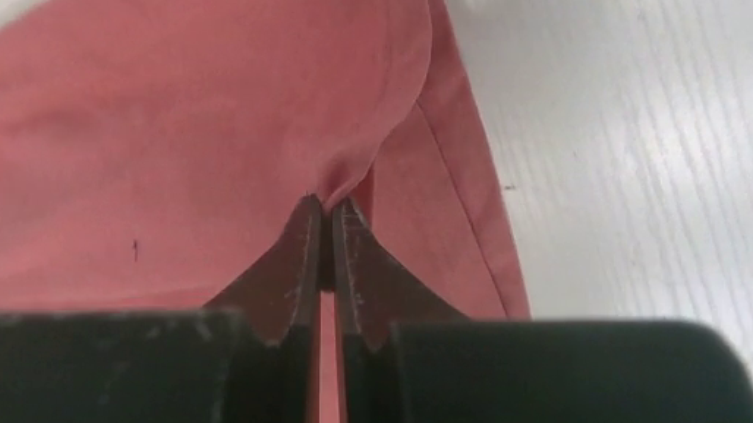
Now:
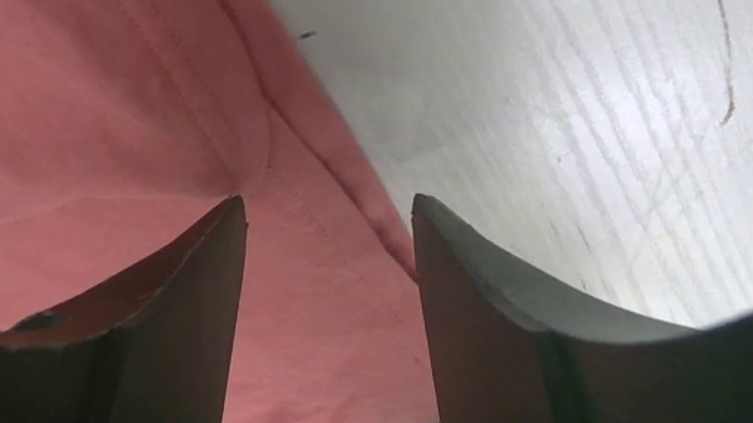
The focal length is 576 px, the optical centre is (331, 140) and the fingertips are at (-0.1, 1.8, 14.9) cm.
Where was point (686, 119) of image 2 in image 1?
out of view
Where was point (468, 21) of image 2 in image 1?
[618, 204]
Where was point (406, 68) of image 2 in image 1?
[569, 224]
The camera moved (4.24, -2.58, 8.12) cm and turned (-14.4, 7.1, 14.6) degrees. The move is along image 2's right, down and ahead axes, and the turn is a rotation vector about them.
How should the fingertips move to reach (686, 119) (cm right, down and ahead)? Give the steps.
Same point in image 1: out of view, so can't triangulate
Estimated depth ≈ 14.6 cm
Right of the camera = (x - centre x) × depth / focal length = (686 - 331) × 14.6 / 576 = 9.0 cm
Down from the camera = (y - centre y) × depth / focal length = (119 - 140) × 14.6 / 576 = -0.5 cm
From the fingertips = (right, down, depth) - fingertips = (9.0, -0.5, 14.6) - (-0.1, 1.8, 14.9) = (9.1, -2.3, -0.3) cm
Would the fingertips close on that exact spot? no
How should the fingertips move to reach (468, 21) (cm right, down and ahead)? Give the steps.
Same point in image 1: (618, 204)
Lens distortion: small
Corrected for the turn = (618, 204) rotated by (14.4, -7.1, -14.6) degrees = (527, -3)
Parallax in x = 527 - 468 = 59 px
Pixels from centre = 527 - 331 = 196 px
Depth = (focal length × move right - pixels from centre × move ahead) / parallax = (576 × 4.24 - 196 × 8.12) / 59 = (2442.24 - 1591.52) / 59 = 850.72 / 59 = 14.4 cm
Right of the camera = (x - centre x) × depth / focal length = (468 - 331) × 14.4 / 576 = 3.4 cm
Down from the camera = (y - centre y) × depth / focal length = (21 - 140) × 14.4 / 576 = -3.0 cm
From the fingertips = (right, down, depth) - fingertips = (3.4, -3.0, 14.4) - (-0.1, 1.8, 14.9) = (3.5, -4.8, -0.5) cm
Would the fingertips close on that exact spot? no
